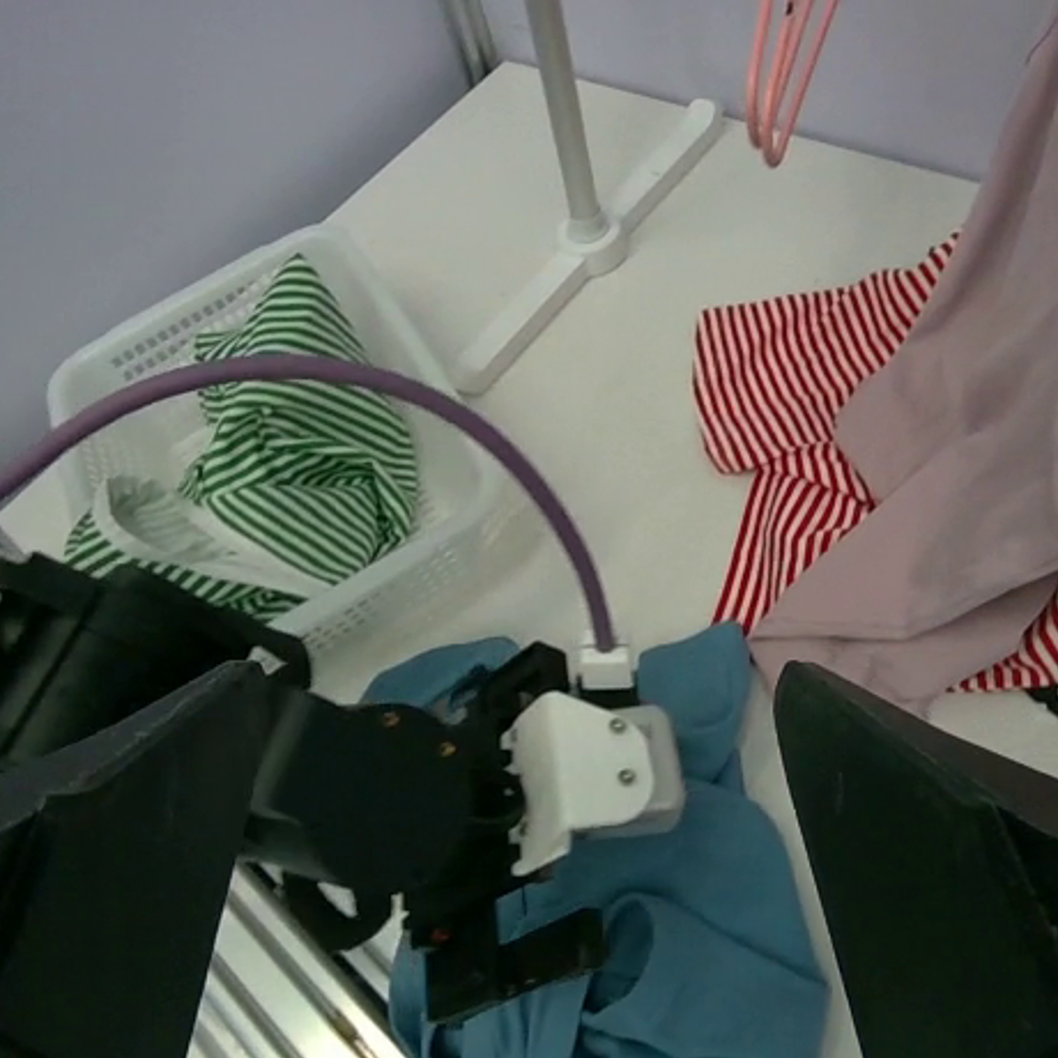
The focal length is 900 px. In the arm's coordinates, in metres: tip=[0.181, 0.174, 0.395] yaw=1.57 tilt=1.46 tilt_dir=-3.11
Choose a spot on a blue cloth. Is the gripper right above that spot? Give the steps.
Blue cloth: at (700, 1010)
Where the gripper would land: (707, 986)
Gap right in the picture ≈ -0.004 m
Gap up in the picture ≈ -0.010 m
Picture right, in the arm's axes = (cos(yaw), sin(yaw)) = (cos(1.57), sin(1.57)) = (0.001, 1.000)
Picture up, in the arm's axes = (-sin(yaw), cos(yaw)) = (-1.000, 0.001)
Move = gap right × picture right + gap up × picture up = -0.004 × (0.001, 1.000) + (-0.010) × (-1.000, 0.001) = (0.010, -0.004) m
Target = tip + move = (0.181, 0.174) + (0.010, -0.004) = (0.191, 0.170) m
Distance to move = √(0.010² + (-0.004)²) = 0.011 m
Lined up (within 0.02 m)? 0.011 < 0.02, so yes
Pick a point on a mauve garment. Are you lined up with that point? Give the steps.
Mauve garment: at (967, 541)
Where the gripper would land: (707, 986)
Gap right in the picture ≈ 0.161 m
Gap up in the picture ≈ 0.199 m
Picture right, in the arm's axes = (cos(yaw), sin(yaw)) = (cos(1.57), sin(1.57)) = (0.001, 1.000)
Picture up, in the arm's axes = (-sin(yaw), cos(yaw)) = (-1.000, 0.001)
Move = gap right × picture right + gap up × picture up = 0.161 × (0.001, 1.000) + 0.199 × (-1.000, 0.001) = (-0.199, 0.161) m
Target = tip + move = (0.181, 0.174) + (-0.199, 0.161) = (-0.018, 0.335) m
Distance to move = √((-0.199)² + 0.161²) = 0.256 m
Lined up (within 0.02 m)? 0.256 ≥ 0.02, so no
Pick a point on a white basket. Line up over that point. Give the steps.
White basket: at (415, 573)
Where the gripper would land: (707, 986)
Gap right in the picture ≈ -0.145 m
Gap up in the picture ≈ 0.230 m
Picture right, in the arm's axes = (cos(yaw), sin(yaw)) = (cos(1.57), sin(1.57)) = (0.001, 1.000)
Picture up, in the arm's axes = (-sin(yaw), cos(yaw)) = (-1.000, 0.001)
Move = gap right × picture right + gap up × picture up = -0.145 × (0.001, 1.000) + 0.230 × (-1.000, 0.001) = (-0.230, -0.145) m
Target = tip + move = (0.181, 0.174) + (-0.230, -0.145) = (-0.049, 0.029) m
Distance to move = √((-0.230)² + (-0.145)²) = 0.272 m
Lined up before moving (within 0.02 m)? 0.272 ≥ 0.02, so no
